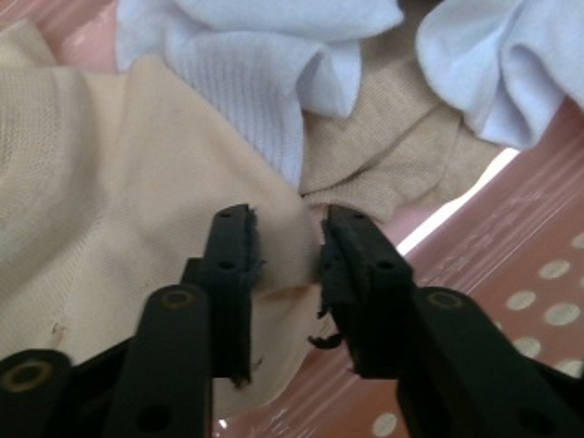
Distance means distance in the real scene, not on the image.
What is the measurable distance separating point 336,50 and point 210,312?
0.262 ft

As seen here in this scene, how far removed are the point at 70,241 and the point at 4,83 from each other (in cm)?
4.9

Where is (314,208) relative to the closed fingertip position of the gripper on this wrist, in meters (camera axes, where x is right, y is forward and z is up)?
(0.008, 0.015, 0.011)

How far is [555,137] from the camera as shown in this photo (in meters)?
0.159

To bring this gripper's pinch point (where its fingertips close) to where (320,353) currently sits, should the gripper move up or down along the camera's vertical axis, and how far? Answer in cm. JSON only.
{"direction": "down", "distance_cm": 4.2}

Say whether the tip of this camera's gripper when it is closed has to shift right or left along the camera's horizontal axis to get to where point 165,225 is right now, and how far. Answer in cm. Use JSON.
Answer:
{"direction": "left", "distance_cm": 3.5}

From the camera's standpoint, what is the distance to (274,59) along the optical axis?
0.333ft

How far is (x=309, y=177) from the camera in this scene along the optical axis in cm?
12.4

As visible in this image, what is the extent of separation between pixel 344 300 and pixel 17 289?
0.079 m

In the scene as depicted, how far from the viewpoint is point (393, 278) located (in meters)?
0.075

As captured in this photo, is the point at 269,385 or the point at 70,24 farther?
the point at 70,24

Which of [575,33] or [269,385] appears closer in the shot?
[269,385]

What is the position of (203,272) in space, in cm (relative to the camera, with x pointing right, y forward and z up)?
(-1.6, 7.2, -1.0)

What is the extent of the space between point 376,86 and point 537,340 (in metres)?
0.088

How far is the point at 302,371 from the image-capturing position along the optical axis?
5.81 inches

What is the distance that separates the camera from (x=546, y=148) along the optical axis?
0.521ft

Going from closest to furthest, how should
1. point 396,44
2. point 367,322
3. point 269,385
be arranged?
point 367,322 < point 269,385 < point 396,44

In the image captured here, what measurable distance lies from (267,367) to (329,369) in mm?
62

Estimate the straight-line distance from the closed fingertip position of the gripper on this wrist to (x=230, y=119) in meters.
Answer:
0.041

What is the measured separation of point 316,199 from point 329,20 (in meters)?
0.051

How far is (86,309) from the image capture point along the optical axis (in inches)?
3.87

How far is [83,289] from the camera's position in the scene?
0.100m

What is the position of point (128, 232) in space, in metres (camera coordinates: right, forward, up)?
(-0.045, 0.105, -0.004)

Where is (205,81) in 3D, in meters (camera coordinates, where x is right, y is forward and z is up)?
(-0.026, 0.117, 0.041)

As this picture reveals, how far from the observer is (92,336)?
8.8 centimetres

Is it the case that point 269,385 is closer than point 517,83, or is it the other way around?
point 269,385

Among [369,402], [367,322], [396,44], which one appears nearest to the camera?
[367,322]
